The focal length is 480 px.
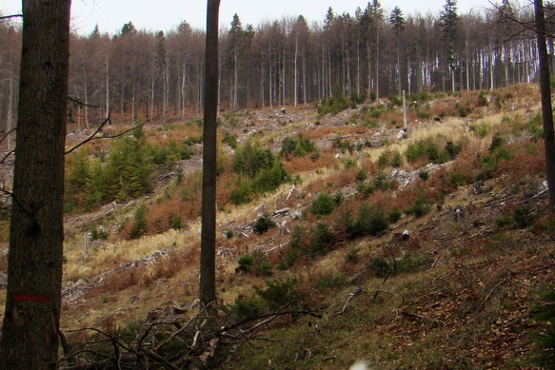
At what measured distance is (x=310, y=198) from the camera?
20.7 meters

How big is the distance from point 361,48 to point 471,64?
14.9 meters

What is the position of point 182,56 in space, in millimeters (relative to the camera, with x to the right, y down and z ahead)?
(-13186, -17777, 69306)

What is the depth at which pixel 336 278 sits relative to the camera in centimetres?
976

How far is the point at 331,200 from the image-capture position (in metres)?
18.3

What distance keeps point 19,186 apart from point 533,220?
32.4 feet

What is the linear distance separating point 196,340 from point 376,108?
128 feet

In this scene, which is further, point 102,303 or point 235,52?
point 235,52

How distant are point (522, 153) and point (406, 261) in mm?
9849

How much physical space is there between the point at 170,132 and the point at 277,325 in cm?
3944

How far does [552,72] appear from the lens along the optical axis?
54.1 metres

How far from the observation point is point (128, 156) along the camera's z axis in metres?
30.8

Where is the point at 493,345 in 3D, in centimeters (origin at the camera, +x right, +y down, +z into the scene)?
(219, 162, 474)

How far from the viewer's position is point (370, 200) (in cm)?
1722

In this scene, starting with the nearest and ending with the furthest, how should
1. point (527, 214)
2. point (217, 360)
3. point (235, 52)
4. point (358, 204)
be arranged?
point (217, 360) → point (527, 214) → point (358, 204) → point (235, 52)

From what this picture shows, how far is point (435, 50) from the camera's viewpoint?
68723 mm

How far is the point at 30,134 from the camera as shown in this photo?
408cm

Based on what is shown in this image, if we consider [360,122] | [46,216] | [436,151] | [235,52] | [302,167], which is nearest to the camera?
[46,216]

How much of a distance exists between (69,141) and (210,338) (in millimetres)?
45509

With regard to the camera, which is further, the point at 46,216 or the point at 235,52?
the point at 235,52

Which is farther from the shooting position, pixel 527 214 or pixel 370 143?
pixel 370 143

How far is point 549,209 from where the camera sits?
1061cm

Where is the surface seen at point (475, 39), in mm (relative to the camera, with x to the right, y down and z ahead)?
(25819, -18877, 63904)
